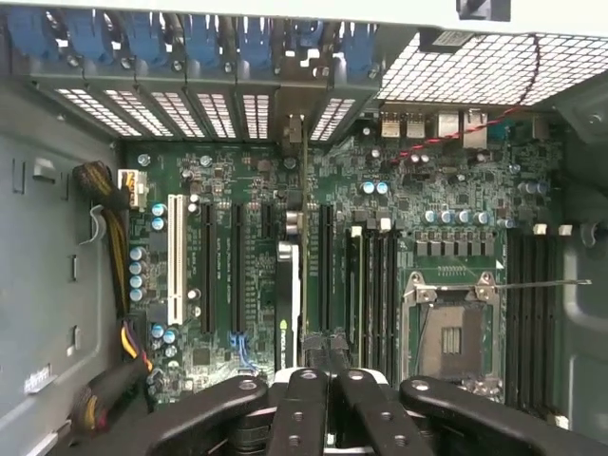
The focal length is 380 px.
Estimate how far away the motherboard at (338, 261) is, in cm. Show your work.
Actual size: about 27.1 cm
Edges: (131, 263), (507, 260)
Size in pixels = sqrt((507 - 131)^2 + (263 - 260)^2) = 376 px
Distance from the camera = focal length * actual size / size in pixels = 380 * 27.1 / 376 = 27.4 cm
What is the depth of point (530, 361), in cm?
28.2
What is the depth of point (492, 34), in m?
0.125
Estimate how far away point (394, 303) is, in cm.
27.0
